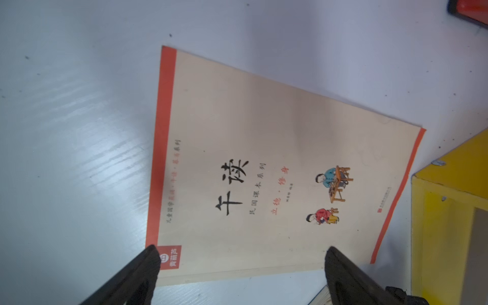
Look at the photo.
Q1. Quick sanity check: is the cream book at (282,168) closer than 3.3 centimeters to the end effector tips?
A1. no

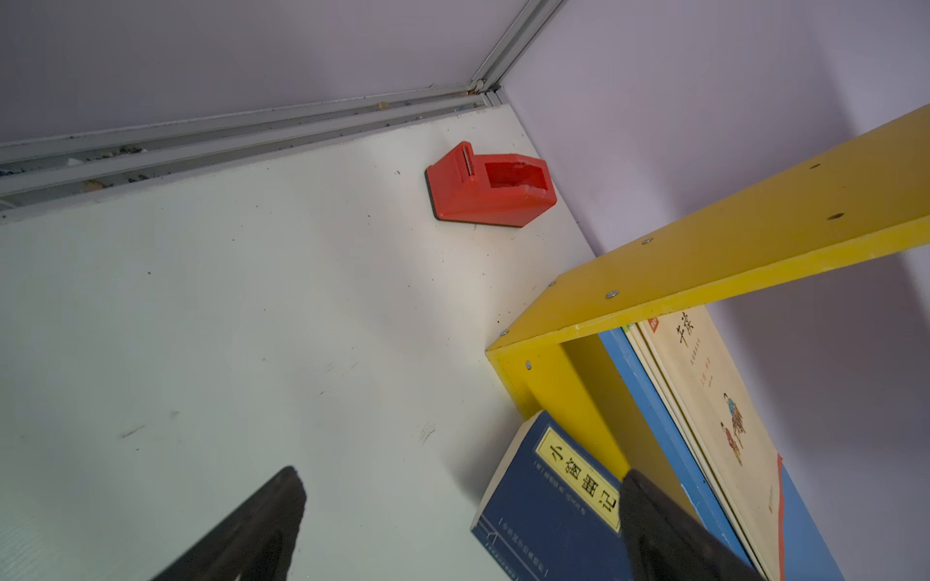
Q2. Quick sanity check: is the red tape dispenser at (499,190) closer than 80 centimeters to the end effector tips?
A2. yes

